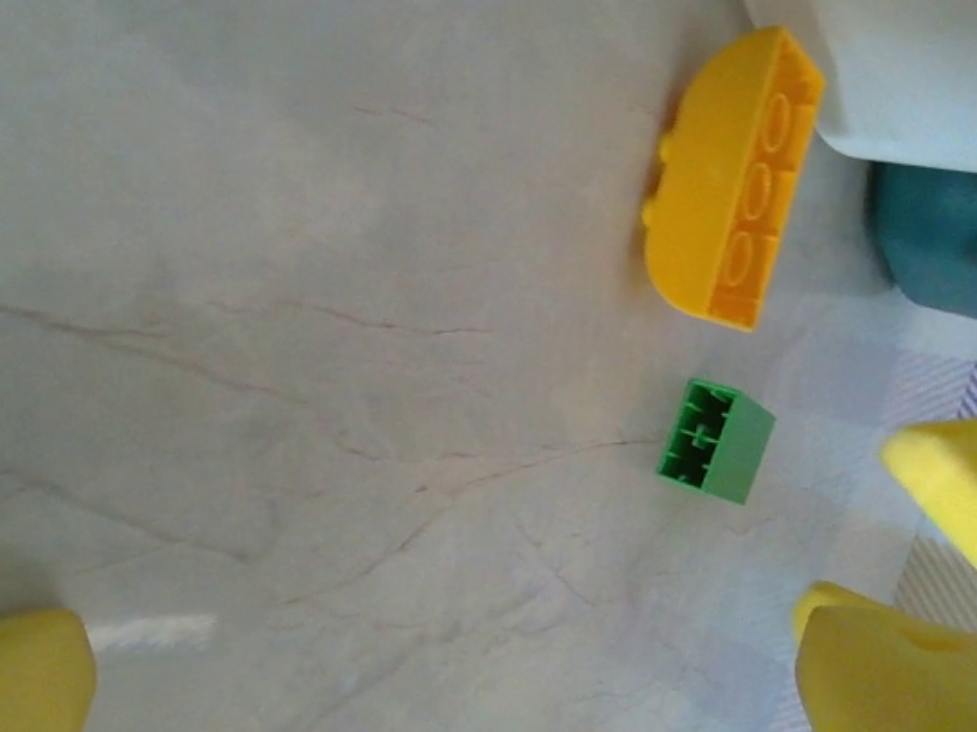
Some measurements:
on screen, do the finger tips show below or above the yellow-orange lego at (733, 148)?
below
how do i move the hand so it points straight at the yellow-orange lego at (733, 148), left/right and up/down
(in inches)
2.5 inches to the right and 2.0 inches up
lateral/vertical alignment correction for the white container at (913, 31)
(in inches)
3.9 inches to the right and 2.9 inches up
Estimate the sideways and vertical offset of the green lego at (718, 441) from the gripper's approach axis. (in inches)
3.1 inches to the right and 1.3 inches down
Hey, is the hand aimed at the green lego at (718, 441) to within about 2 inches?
no
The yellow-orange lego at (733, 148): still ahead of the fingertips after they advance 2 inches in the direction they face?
yes
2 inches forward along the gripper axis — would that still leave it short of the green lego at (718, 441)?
yes
